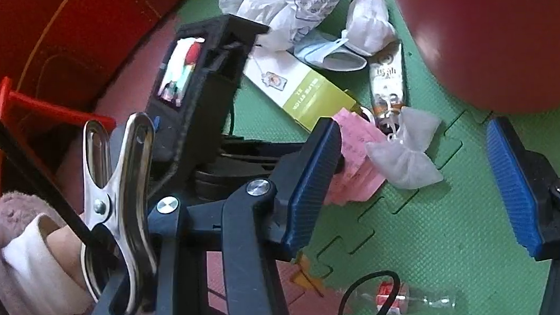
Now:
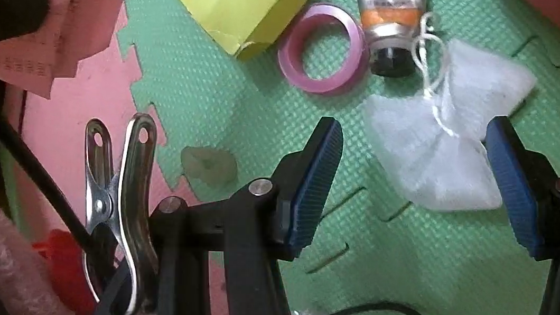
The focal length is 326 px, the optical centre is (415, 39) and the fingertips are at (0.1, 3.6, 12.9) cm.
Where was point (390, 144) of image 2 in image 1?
[384, 167]
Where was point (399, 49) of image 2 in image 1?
[393, 123]
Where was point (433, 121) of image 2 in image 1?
[404, 149]
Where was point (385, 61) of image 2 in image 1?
[386, 129]
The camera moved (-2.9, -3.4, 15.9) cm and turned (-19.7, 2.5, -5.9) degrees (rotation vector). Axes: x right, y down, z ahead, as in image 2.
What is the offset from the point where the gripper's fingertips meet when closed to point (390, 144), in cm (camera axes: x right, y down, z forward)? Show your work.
Match in image 1: (384, 167)
Lens distortion: too large to triangulate
Depth ≈ 14.1 cm
Right of the camera ≈ -1.1 cm
Down from the camera ≈ 4.7 cm
From the fingertips = (right, down, depth) - fingertips = (-1.1, 4.7, 14.1) - (0.1, 3.6, 12.9) = (-1.2, 1.1, 1.2) cm
Is that point where the fingertips would close? maybe
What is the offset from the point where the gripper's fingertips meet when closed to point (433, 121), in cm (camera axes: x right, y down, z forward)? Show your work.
Match in image 1: (404, 149)
Lens distortion: too large to triangulate
Depth ≈ 13.9 cm
Right of the camera = (x - centre x) × depth / focal length = (433 - 415) × 13.9 / 326 = 0.8 cm
Down from the camera = (y - centre y) × depth / focal length = (121 - 39) × 13.9 / 326 = 3.5 cm
From the fingertips = (right, down, depth) - fingertips = (0.8, 3.5, 13.9) - (0.1, 3.6, 12.9) = (0.7, -0.1, 1.0) cm
Is that point where the fingertips would close? maybe
